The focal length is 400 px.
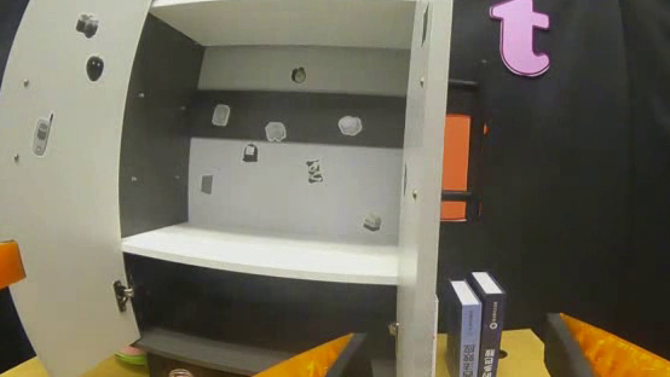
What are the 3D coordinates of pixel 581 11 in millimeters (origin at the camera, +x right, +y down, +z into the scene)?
(689, -602, 849)

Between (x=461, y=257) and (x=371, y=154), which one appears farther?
(x=461, y=257)

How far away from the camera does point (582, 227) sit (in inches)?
34.16

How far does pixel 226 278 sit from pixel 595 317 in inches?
38.91

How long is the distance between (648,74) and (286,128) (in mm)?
1006

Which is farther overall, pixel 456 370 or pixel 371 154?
pixel 371 154

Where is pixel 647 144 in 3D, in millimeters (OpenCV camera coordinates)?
(844, -131, 794)

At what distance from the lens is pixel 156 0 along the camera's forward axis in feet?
1.767

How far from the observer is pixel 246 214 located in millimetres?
782

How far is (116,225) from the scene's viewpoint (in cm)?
53.3

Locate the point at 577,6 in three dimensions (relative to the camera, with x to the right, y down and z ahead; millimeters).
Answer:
(682, -622, 853)

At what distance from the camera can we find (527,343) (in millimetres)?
804

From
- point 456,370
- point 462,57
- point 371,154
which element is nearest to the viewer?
point 456,370

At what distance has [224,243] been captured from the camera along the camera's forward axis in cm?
61.9

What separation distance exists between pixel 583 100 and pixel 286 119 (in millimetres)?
778

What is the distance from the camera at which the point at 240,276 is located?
801mm

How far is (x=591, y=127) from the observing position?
85.6 cm

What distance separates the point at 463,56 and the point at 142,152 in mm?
791

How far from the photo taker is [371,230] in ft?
2.497

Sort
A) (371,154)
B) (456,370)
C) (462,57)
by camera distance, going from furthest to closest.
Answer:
(462,57)
(371,154)
(456,370)

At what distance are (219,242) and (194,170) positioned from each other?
23.8 centimetres

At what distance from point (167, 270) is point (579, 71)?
3.772 feet

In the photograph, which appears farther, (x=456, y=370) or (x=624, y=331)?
(x=624, y=331)
